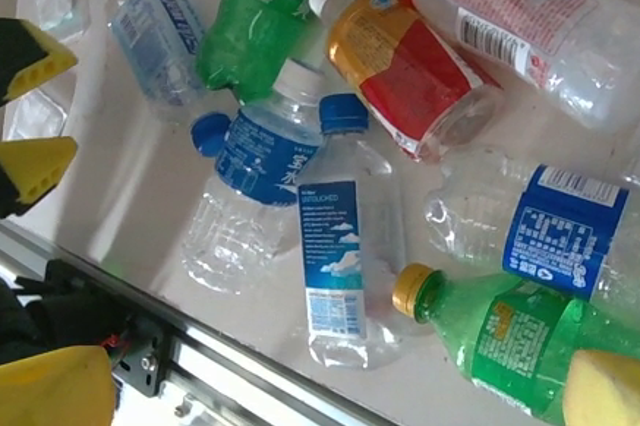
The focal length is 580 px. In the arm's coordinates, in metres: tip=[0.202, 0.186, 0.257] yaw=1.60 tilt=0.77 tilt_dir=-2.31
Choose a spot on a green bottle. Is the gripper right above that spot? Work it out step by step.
Green bottle: at (511, 331)
Spot straight below the gripper: (587, 265)
Gap right in the picture ≈ -0.034 m
Gap up in the picture ≈ -0.034 m
Picture right, in the arm's axes = (cos(yaw), sin(yaw)) = (cos(1.60), sin(1.60)) = (-0.029, 1.000)
Picture up, in the arm's axes = (-sin(yaw), cos(yaw)) = (-1.000, -0.029)
Move = gap right × picture right + gap up × picture up = -0.034 × (-0.029, 1.000) + (-0.034) × (-1.000, -0.029) = (0.035, -0.033) m
Goal = tip + move = (0.202, 0.186) + (0.035, -0.033) = (0.237, 0.153) m
Distance to move = √(0.035² + (-0.033)²) = 0.048 m
Lined up (within 0.02 m)? 0.048 ≥ 0.02, so no
